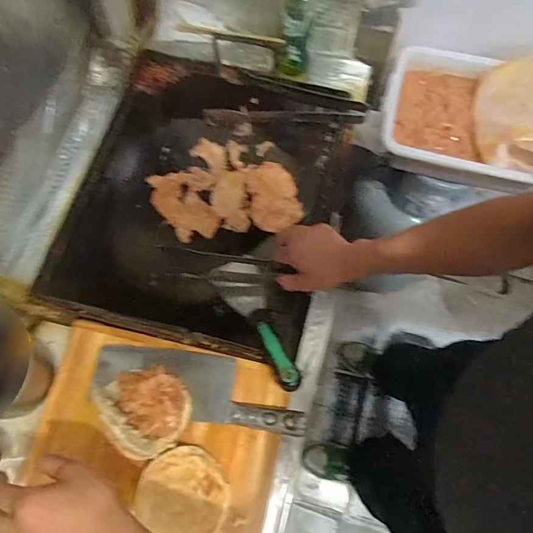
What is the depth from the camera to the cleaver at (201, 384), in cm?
60.4
